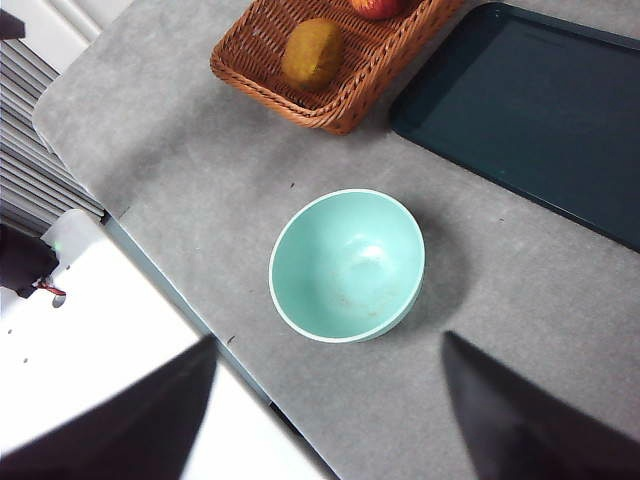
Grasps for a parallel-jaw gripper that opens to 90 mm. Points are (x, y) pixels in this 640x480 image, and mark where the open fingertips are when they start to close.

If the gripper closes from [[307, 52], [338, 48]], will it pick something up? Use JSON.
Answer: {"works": false, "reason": "too_narrow"}

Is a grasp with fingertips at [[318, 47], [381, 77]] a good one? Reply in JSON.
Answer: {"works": false, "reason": "finger_hits_object"}

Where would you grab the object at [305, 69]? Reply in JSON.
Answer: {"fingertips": [[279, 84], [356, 41]]}

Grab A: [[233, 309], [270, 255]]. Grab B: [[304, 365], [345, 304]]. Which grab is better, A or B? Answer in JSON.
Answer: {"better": "B", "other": "misses"}

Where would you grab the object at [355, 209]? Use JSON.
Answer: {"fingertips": [[371, 269], [422, 203]]}

